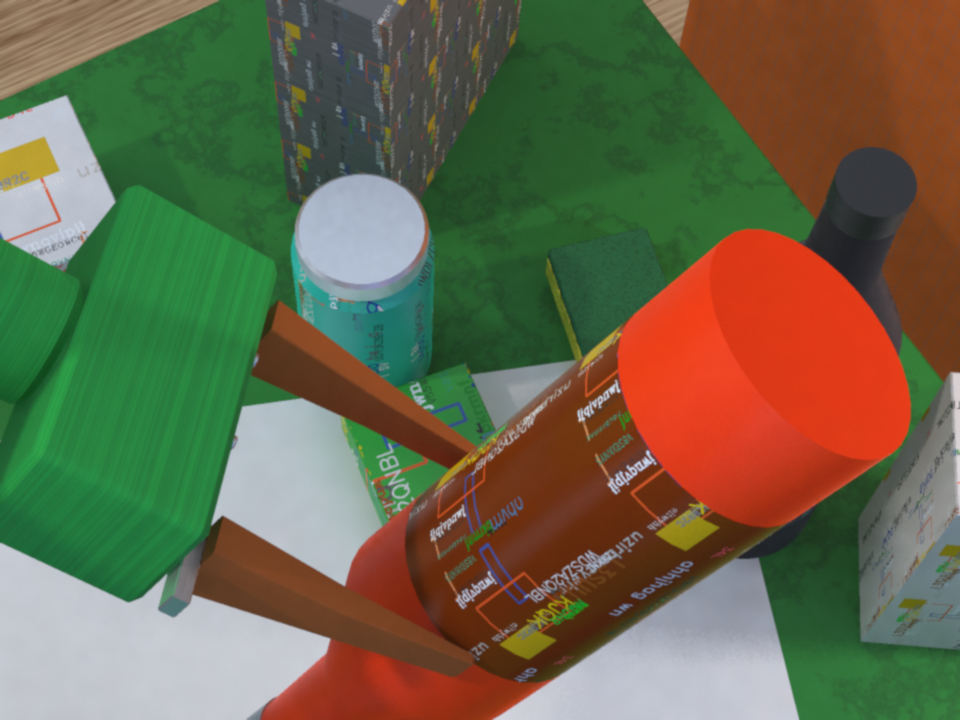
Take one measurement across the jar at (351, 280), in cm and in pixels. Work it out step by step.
Physical size: about 6.5 cm
Edge pixels: (294, 280), (433, 280)
Apparent size = 433 - 294 = 139 px
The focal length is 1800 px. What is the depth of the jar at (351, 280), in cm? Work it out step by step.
Distance from the camera = focal length * physical size / apparent size = 1800 * 6.5 / 139 = 84.2 cm
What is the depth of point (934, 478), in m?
0.779
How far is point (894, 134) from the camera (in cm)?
122.6
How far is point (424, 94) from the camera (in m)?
0.911
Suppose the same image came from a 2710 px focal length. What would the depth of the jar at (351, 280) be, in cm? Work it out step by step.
Distance from the camera = focal length * physical size / apparent size = 2710 * 6.5 / 139 = 126.7 cm
